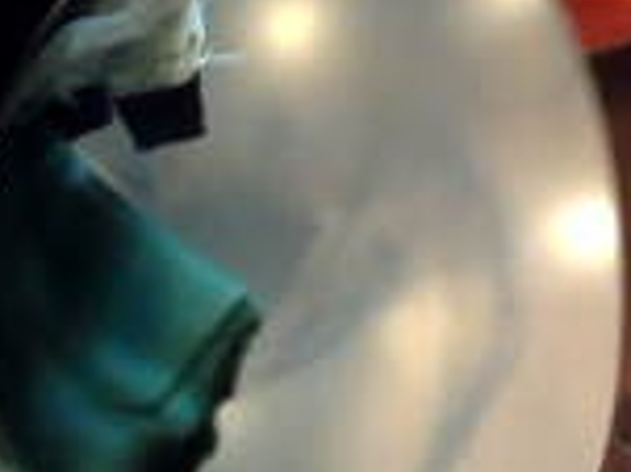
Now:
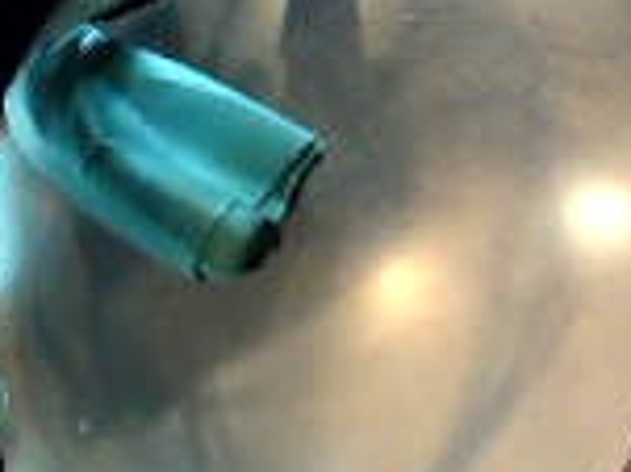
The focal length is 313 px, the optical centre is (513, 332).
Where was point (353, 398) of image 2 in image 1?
[331, 439]
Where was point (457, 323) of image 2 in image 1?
[412, 367]
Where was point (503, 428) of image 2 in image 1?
[471, 455]
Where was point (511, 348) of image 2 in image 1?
[466, 384]
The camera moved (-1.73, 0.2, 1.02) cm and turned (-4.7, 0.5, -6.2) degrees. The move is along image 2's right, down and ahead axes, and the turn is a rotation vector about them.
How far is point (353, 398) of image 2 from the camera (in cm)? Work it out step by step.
Match in image 1: (331, 439)
Lens distortion: too large to triangulate
Depth by eye ≈ 7.7 cm
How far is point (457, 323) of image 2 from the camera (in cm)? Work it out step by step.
Match in image 1: (412, 367)
Lens distortion: small
Corrected for the turn = (412, 367) rotated by (4.7, -0.5, 6.2) degrees = (408, 330)
Disparity in x = 408 - 457 = -49 px
Pixels from centre = 408 - 513 = -105 px
Depth = (focal length * move right - pixels from centre * move ahead) / disparity = (313 * (-1.73) - (-105) * 1.02) / (-49) = (-541.49 - (-107.1)) / (-49) = -434.39 / (-49) = 8.9 cm
